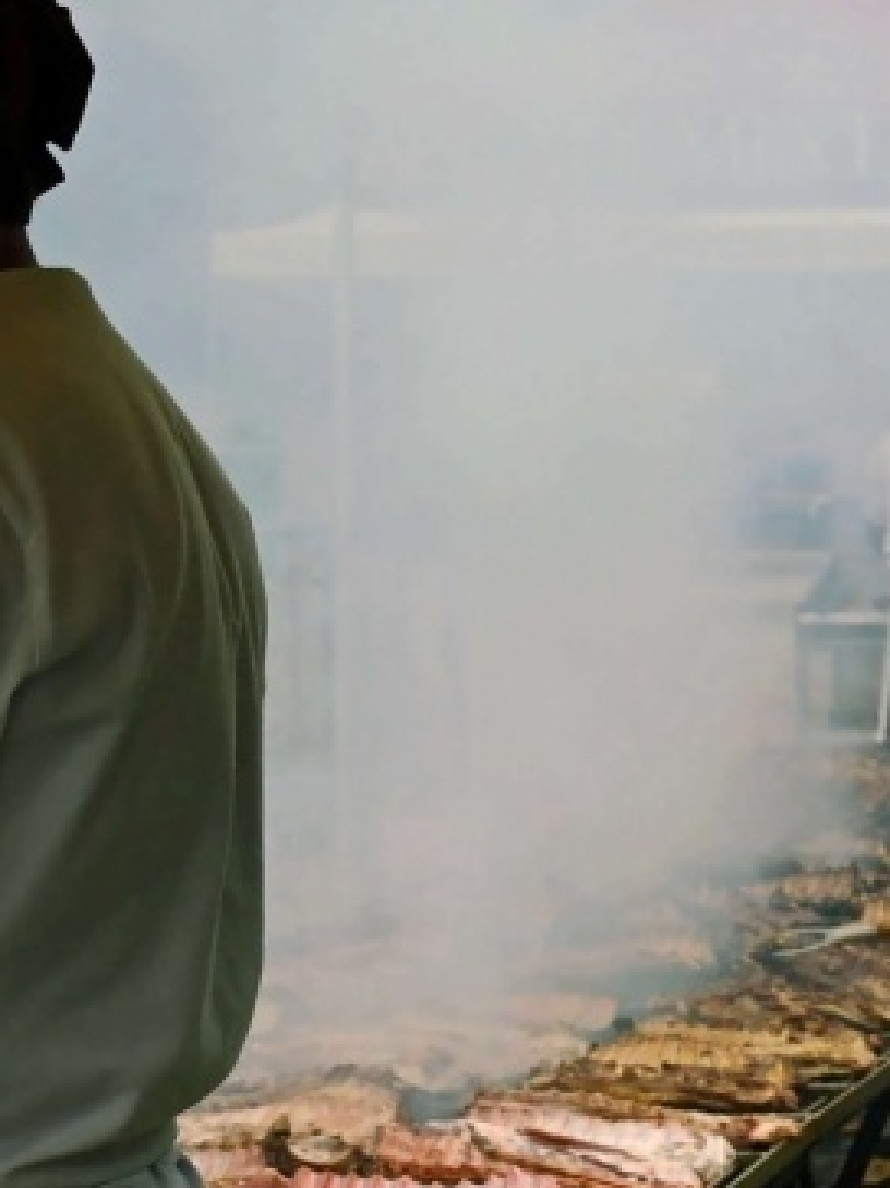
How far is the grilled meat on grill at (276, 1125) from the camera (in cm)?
464.8
